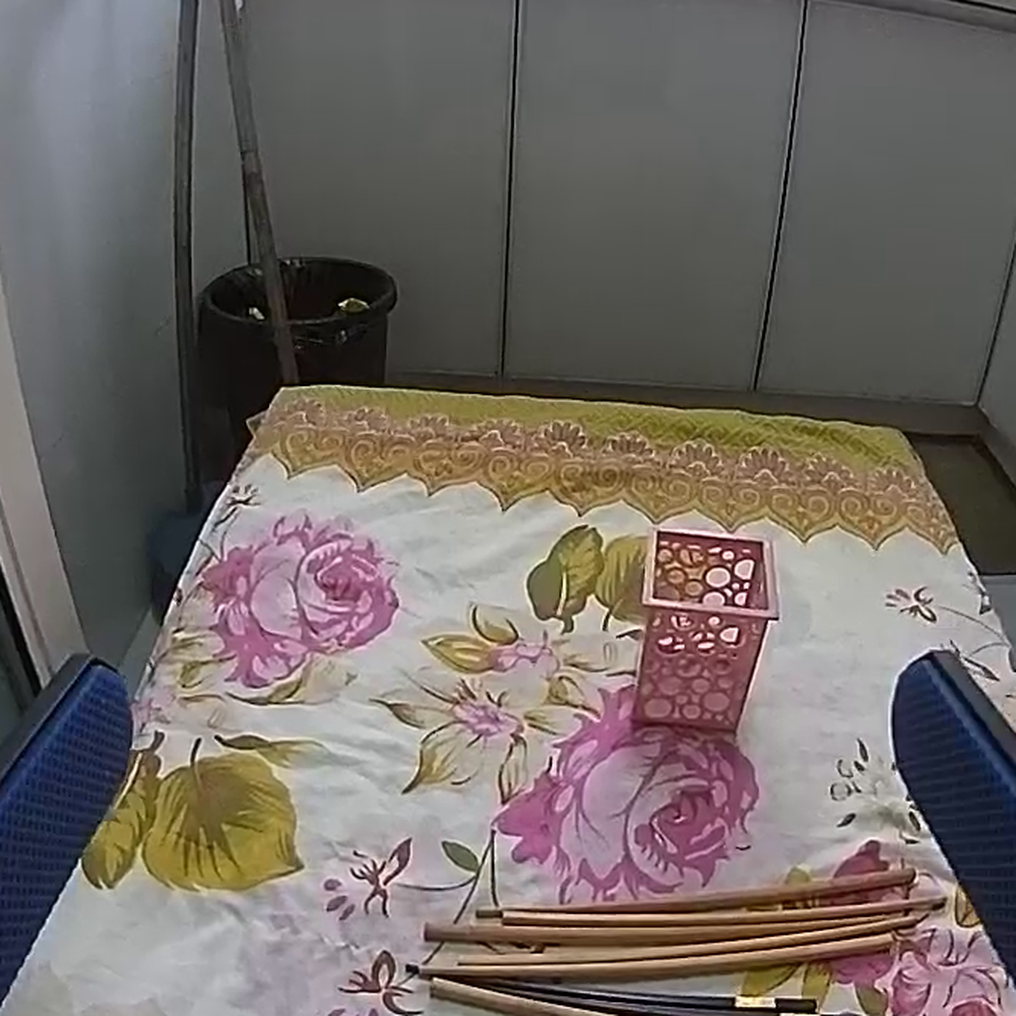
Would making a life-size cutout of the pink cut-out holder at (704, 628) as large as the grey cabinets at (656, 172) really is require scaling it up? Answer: yes
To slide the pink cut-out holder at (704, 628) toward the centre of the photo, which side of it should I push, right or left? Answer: right
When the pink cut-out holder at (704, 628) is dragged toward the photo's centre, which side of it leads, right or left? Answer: left
